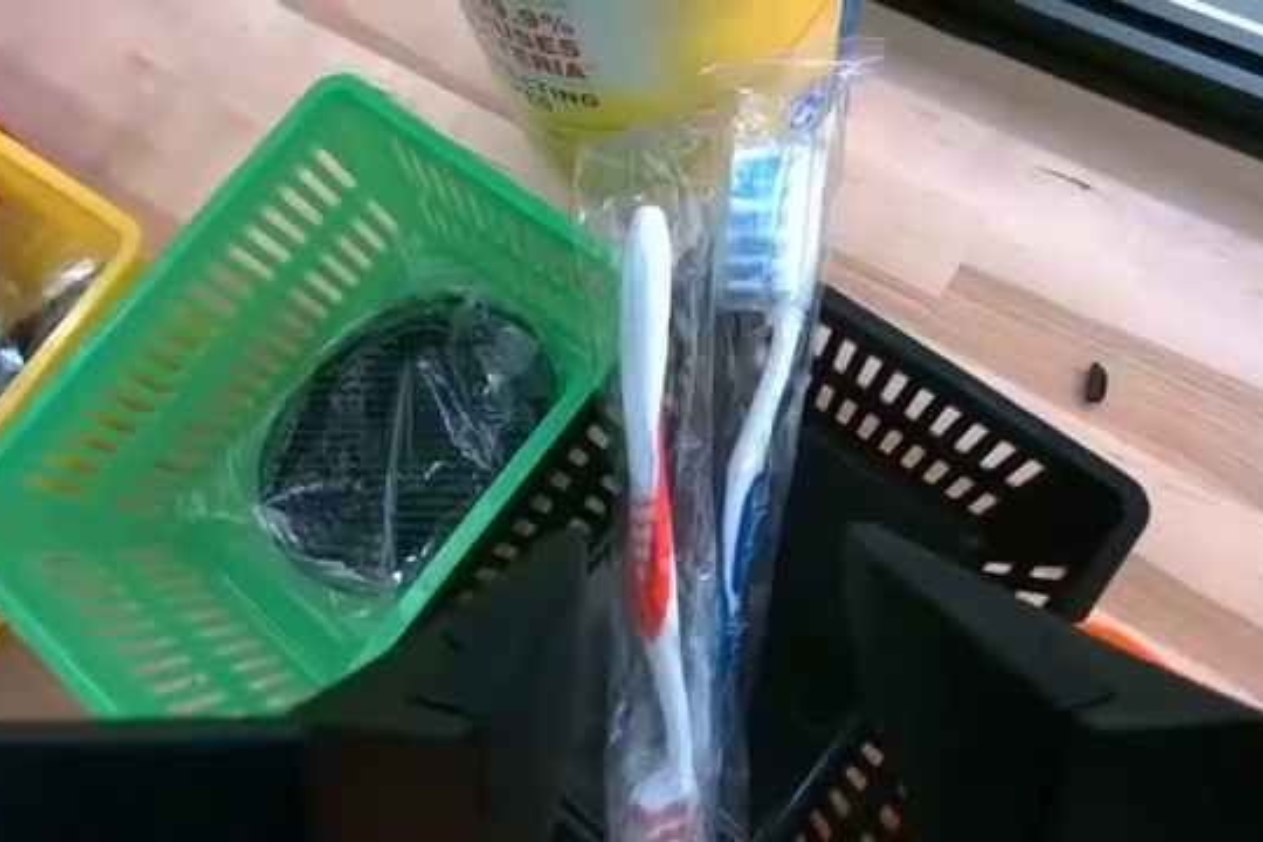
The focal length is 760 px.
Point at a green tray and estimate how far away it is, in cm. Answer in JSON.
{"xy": [160, 604], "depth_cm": 20.2}
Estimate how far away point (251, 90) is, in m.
0.273
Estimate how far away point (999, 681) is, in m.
0.068
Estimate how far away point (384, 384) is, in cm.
21.5
